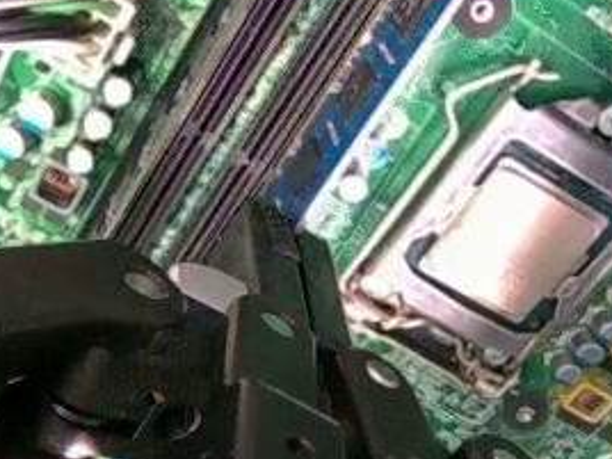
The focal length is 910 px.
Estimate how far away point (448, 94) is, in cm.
19.3
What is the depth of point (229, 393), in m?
0.103
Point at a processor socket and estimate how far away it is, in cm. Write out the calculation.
Location: (528, 215)
Endpoints: (410, 343), (594, 133)
Size in pixels = sqrt((594 - 410)^2 + (343 - 133)^2) = 279 px
True size: about 6.4 cm
Distance from the camera = focal length * true size / size in pixels = 910 * 6.4 / 279 = 20.9 cm
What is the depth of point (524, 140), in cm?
19.4
